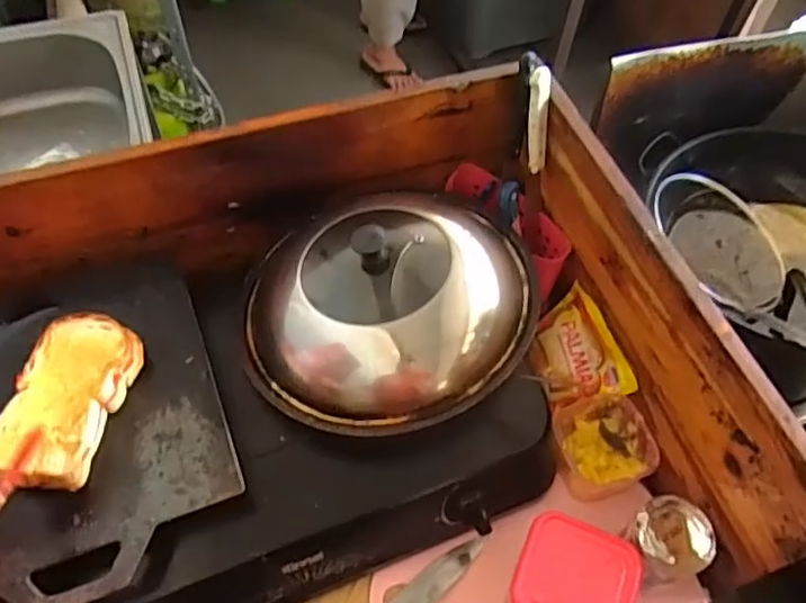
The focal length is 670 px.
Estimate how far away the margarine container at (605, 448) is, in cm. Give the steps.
Edge pixels: (555, 448), (658, 448)
True size ≈ 11.7 cm
Size in the image = 658 − 555 = 103 px
Depth = focal length × true size / size in the image = 670 × 11.7 / 103 = 76.1 cm
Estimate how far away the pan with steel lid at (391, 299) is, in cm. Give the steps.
Edge pixels: (244, 314), (540, 314)
True size ≈ 31.1 cm
Size in the image = 540 − 244 = 296 px
Depth = focal length × true size / size in the image = 670 × 31.1 / 296 = 70.4 cm
